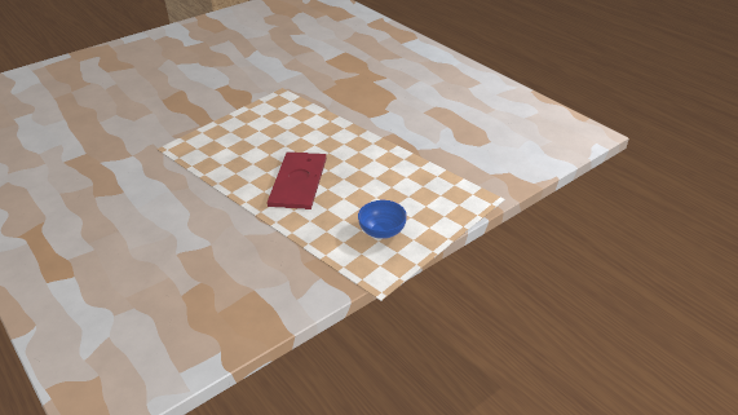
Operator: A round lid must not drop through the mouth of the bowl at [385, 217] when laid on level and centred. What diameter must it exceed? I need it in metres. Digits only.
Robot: 0.078
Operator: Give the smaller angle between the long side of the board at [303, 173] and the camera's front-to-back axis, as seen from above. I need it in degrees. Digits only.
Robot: 8
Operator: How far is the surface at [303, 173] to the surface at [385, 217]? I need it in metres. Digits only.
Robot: 0.205
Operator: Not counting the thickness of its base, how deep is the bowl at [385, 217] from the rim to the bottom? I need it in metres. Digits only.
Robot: 0.032
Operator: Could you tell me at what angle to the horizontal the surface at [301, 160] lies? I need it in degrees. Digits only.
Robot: 1
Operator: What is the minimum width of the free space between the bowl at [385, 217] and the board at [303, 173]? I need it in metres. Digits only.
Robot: 0.101
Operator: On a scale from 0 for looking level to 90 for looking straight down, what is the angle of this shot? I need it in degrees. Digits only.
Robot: 39
